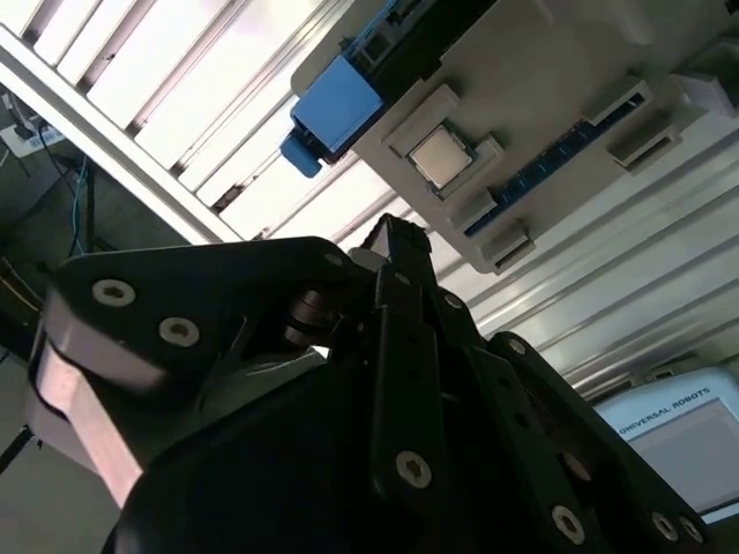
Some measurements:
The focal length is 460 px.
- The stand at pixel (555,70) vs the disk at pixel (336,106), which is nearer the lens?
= disk
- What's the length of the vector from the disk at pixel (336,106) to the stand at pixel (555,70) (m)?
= 0.195
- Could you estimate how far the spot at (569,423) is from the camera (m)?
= 0.102
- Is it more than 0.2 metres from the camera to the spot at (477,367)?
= no
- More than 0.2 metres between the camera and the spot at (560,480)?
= no
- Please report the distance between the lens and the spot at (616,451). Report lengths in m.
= 0.094
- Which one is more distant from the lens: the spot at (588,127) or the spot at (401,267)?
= spot at (588,127)
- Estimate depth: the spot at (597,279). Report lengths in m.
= 0.373
